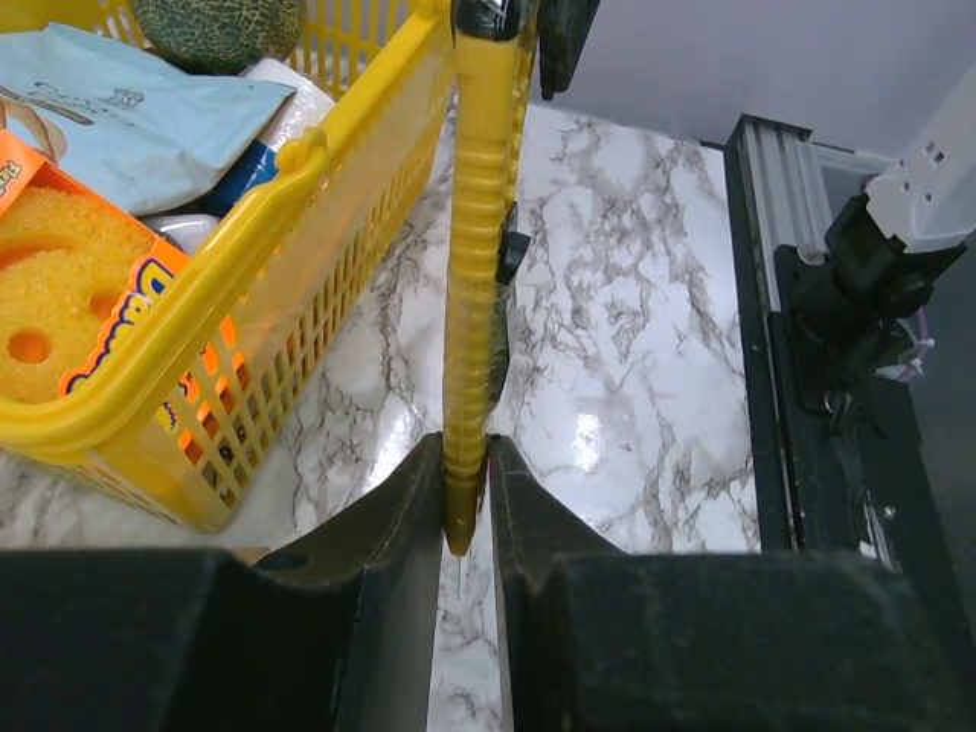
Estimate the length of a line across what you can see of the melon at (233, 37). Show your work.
Real size ≈ 10.4 cm
Edges: (147, 37), (299, 37)
Size in pixels = 299 − 147 = 152 px
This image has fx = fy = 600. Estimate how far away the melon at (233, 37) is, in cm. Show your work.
Distance from the camera = focal length × real size / size in pixels = 600 × 10.4 / 152 = 41.1 cm
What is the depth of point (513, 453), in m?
0.129
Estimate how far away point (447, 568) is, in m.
0.407
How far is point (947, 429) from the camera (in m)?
0.540
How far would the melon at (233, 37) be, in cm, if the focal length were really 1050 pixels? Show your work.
Distance from the camera = focal length × real size / size in pixels = 1050 × 10.4 / 152 = 71.8 cm
